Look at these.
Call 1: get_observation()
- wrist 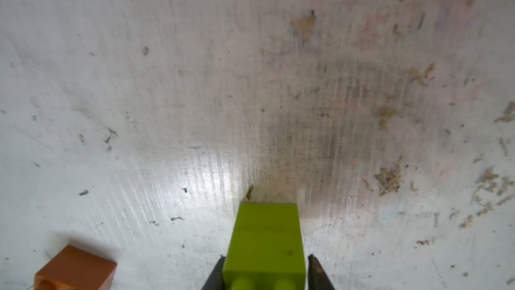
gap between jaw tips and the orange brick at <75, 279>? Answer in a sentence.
I'd put it at 0.116 m.
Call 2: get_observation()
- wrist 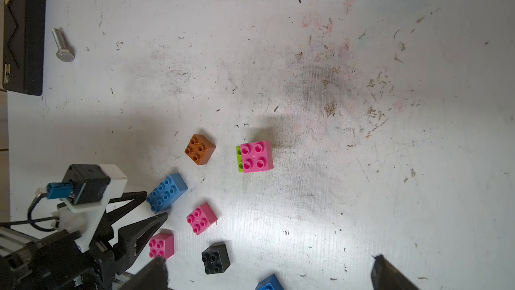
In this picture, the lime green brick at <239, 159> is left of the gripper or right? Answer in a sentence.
The answer is left.
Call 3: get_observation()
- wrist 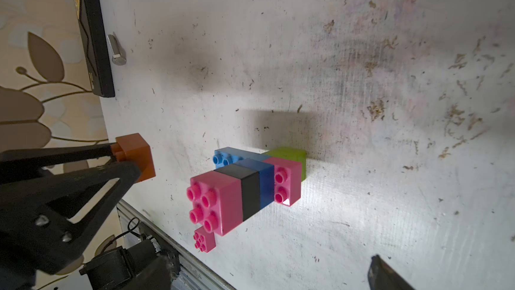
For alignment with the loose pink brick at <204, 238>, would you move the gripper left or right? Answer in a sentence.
I'd say left.
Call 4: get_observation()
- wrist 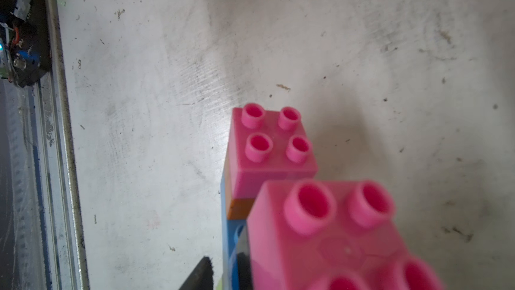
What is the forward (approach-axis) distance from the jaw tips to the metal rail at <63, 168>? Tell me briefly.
Around 0.126 m forward.
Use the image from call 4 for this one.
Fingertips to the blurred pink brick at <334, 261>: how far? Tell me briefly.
Close to 0.055 m.
